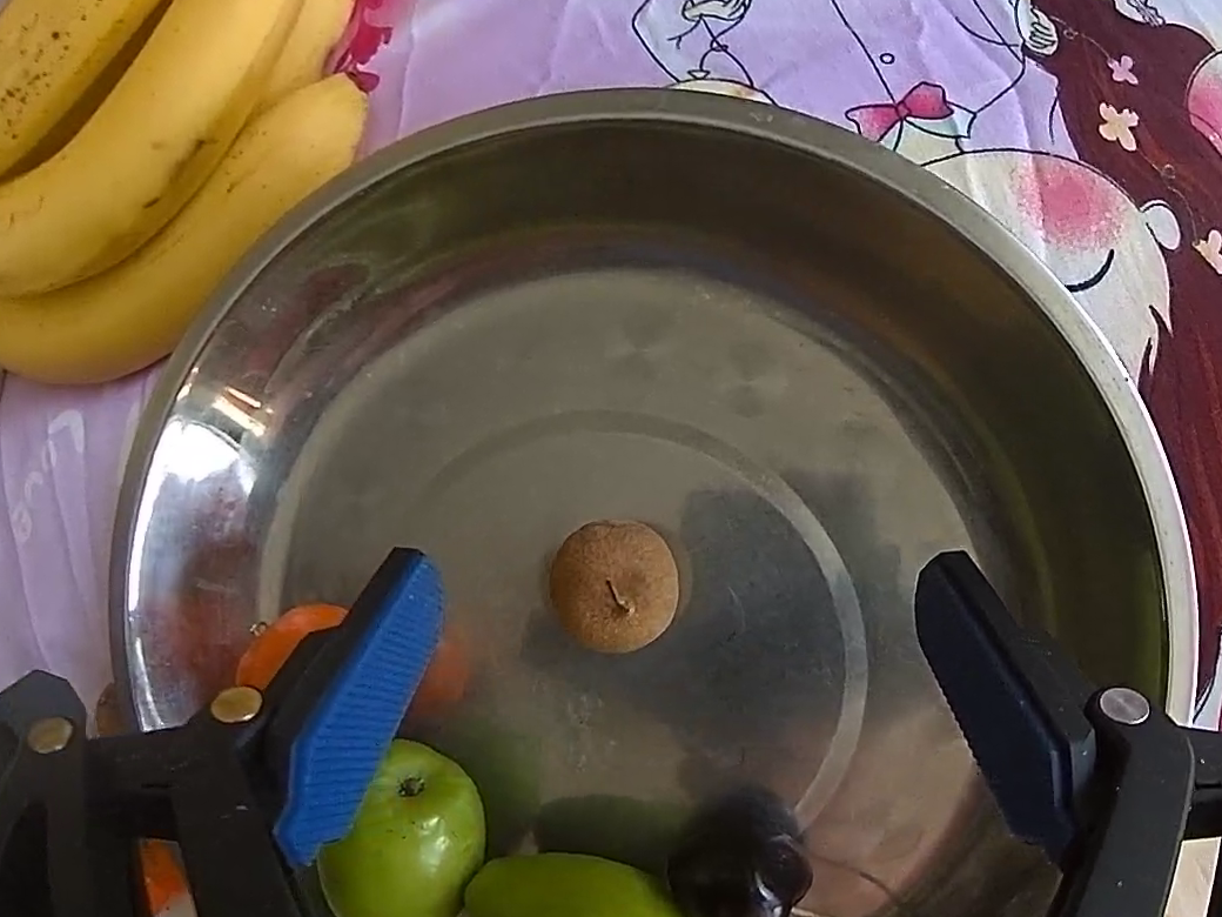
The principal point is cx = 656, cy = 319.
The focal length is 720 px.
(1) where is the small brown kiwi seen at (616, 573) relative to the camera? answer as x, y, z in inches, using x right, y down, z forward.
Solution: (-0.4, 1.5, 5.0)
